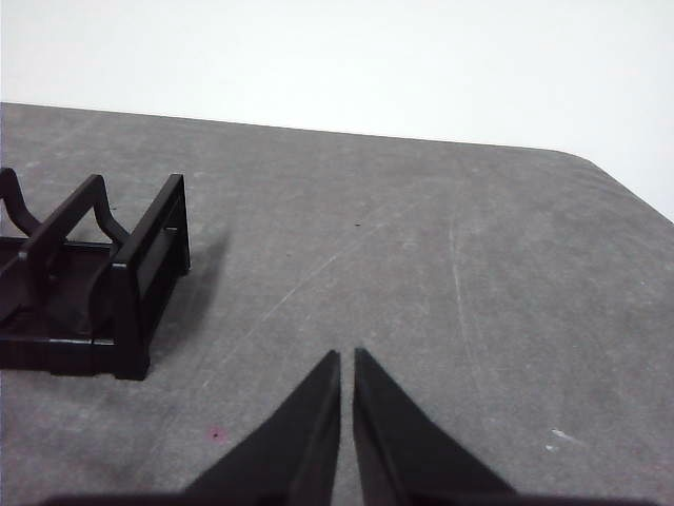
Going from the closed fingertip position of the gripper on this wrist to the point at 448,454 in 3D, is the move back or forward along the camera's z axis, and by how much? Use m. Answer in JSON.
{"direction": "back", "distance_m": 0.049}

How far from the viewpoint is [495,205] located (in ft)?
1.772

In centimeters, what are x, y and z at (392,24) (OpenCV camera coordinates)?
(6.3, -30.7, 64.6)

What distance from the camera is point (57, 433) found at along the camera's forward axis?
0.237 meters

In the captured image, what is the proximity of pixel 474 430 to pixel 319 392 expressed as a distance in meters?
0.201

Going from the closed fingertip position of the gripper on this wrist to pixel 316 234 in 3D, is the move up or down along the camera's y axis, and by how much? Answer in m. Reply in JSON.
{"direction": "up", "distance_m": 0.045}

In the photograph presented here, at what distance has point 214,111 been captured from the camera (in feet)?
2.273

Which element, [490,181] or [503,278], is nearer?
[503,278]

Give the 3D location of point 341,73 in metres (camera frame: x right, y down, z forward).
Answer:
(-0.005, -0.253, 0.674)

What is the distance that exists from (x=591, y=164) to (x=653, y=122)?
12.5 cm

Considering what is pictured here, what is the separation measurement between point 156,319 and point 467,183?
412mm

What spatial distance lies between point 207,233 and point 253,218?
4.9 cm

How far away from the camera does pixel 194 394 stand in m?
0.267

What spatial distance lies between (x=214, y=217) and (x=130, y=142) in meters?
0.220

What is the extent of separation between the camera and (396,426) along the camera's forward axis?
0.082m

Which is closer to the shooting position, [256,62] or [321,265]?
[321,265]

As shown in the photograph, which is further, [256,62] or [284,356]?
[256,62]

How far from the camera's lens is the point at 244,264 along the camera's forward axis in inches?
15.11

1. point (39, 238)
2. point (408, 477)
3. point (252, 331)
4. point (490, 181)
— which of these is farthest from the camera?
point (490, 181)

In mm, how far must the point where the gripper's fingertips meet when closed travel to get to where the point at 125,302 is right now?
167

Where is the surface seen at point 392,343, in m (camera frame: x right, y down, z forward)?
(0.032, 0.062, 0.322)

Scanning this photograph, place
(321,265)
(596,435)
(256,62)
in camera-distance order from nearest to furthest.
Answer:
(596,435) < (321,265) < (256,62)

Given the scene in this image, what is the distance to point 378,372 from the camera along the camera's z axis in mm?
105

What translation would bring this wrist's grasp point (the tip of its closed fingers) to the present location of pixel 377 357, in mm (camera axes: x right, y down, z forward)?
(20, 40, 185)

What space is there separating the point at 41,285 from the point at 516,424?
0.885 feet

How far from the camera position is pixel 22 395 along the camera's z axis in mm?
254

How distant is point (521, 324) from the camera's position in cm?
35.6
